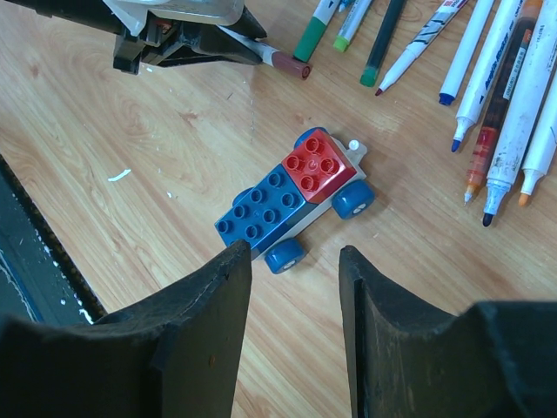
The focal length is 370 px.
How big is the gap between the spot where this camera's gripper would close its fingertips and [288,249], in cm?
10.7

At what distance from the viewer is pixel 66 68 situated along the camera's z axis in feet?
1.43

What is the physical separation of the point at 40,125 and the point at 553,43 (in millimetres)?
502

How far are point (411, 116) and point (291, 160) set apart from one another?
0.280 feet

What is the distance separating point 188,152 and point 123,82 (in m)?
0.12

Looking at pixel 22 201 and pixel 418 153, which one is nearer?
pixel 418 153

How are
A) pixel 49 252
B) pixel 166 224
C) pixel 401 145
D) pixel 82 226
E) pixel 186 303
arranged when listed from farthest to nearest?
pixel 49 252 → pixel 82 226 → pixel 166 224 → pixel 401 145 → pixel 186 303

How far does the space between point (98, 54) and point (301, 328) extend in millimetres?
353

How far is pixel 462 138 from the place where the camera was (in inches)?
8.69

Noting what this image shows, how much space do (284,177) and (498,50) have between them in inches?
5.73

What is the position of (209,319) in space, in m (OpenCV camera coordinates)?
(-0.016, 0.026, 0.089)

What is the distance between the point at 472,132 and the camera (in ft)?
0.72

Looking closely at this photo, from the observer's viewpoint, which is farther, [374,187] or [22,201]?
[22,201]

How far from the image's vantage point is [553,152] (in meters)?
0.19

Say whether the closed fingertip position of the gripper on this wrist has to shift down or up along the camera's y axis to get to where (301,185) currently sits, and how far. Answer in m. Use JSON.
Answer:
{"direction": "up", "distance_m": 0.031}

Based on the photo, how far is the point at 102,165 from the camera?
39.4cm

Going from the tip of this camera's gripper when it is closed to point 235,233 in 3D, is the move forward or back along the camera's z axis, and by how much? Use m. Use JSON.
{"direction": "forward", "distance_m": 0.096}

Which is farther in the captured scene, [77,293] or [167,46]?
[77,293]

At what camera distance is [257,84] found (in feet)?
0.99

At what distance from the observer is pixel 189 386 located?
76 mm

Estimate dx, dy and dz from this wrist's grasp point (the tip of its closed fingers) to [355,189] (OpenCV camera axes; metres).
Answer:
(0.042, -0.029, 0.083)

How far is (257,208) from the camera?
0.24 m

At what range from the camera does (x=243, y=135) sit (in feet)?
1.00

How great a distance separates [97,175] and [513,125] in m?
0.38

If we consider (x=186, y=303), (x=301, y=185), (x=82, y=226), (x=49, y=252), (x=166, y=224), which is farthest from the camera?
(x=49, y=252)

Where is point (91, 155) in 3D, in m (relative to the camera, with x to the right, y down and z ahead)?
(-0.194, -0.056, 0.404)

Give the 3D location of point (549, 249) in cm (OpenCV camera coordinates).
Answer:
(15.1, 2.3, 19.5)
